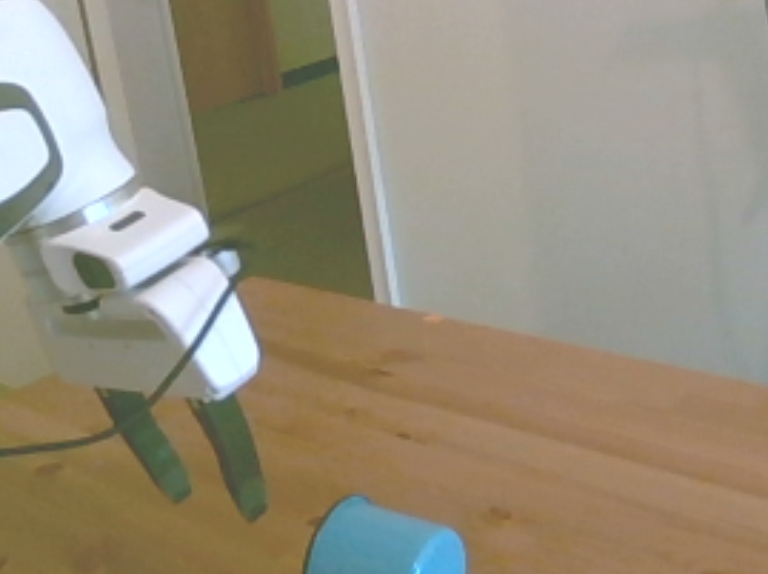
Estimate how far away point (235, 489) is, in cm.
69.2
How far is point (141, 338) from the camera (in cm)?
67.2
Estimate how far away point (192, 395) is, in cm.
67.6
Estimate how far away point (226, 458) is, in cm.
68.3
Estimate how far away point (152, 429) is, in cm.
75.6
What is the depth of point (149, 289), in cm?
62.8
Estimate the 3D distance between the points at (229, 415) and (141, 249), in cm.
12.5
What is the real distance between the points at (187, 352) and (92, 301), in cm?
7.6
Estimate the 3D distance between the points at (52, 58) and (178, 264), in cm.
13.9
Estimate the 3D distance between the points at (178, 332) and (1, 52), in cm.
18.4
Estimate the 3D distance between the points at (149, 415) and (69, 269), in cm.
15.2
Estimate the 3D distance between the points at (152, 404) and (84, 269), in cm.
15.3
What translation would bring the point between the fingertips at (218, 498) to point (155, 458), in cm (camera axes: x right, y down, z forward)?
-4.5, -2.2, 1.7
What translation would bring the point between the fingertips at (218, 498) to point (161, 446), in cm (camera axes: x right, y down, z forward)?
-4.2, -2.8, 2.1
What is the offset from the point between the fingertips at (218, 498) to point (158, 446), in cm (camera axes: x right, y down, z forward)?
-4.4, -2.9, 1.9
